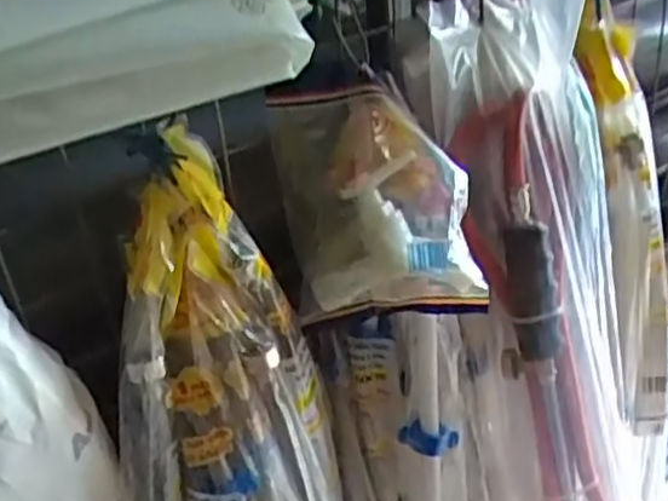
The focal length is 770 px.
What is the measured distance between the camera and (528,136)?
56.2cm

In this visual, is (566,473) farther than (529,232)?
Yes

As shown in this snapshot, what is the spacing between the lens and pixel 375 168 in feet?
1.71

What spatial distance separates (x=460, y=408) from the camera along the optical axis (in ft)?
1.96

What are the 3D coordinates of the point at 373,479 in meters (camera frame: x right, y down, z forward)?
(0.033, 0.194, 0.654)

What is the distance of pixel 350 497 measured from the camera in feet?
2.18

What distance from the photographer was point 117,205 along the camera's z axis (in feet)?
1.57

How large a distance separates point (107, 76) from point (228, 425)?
256 millimetres

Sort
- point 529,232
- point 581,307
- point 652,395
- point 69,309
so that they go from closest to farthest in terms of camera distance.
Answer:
point 69,309, point 529,232, point 581,307, point 652,395

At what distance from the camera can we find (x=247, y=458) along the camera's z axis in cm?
50.3

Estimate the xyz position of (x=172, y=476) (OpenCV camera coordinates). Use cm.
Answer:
(-10.4, 14.5, 49.7)

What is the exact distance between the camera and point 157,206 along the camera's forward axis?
460 mm

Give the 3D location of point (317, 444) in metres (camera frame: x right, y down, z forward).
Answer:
(-0.012, 0.138, 0.551)

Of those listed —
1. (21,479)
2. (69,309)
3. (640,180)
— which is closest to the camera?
(21,479)

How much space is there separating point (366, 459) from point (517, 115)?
11.92 inches

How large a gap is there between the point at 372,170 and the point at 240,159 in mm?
89

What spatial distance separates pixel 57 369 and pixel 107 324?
0.155 ft

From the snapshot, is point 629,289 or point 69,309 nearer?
point 69,309

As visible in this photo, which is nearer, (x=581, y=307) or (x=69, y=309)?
(x=69, y=309)

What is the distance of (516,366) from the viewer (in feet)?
2.00

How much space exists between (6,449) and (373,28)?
384mm

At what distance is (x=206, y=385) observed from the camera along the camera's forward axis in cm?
48.9

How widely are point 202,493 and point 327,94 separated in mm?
282
